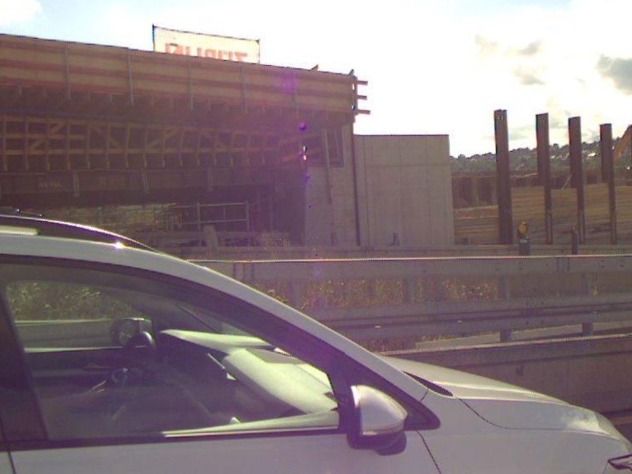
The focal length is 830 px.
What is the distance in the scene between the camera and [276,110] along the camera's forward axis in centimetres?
2681

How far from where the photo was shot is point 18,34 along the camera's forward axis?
21555mm

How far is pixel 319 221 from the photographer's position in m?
27.7

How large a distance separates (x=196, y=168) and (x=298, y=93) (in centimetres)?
406

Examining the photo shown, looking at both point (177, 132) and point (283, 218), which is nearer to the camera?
point (177, 132)

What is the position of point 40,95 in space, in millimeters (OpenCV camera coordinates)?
(-7924, -3920, 23789)

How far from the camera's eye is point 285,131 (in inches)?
1174

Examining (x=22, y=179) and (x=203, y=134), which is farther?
(x=203, y=134)

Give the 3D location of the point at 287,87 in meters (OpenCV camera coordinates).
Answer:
(-0.92, -4.52, 25.97)

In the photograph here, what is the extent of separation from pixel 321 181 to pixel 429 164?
505 centimetres

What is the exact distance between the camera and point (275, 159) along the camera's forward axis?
32239 millimetres

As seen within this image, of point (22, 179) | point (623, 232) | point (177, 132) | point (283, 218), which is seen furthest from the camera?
point (623, 232)

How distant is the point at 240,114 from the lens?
26329 millimetres

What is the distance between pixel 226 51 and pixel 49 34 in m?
5.28

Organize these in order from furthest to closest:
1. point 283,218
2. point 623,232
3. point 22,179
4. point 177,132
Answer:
point 623,232 → point 283,218 → point 177,132 → point 22,179

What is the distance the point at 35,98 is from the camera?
24.3m

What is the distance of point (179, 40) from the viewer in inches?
949

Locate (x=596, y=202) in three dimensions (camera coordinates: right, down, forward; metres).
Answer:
(11.62, -1.37, 34.45)

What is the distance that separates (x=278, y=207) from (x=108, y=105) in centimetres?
752

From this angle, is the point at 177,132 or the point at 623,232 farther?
the point at 623,232

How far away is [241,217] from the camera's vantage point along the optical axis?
31.4m

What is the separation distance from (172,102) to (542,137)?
15350 millimetres

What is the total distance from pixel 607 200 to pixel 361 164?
1231 cm
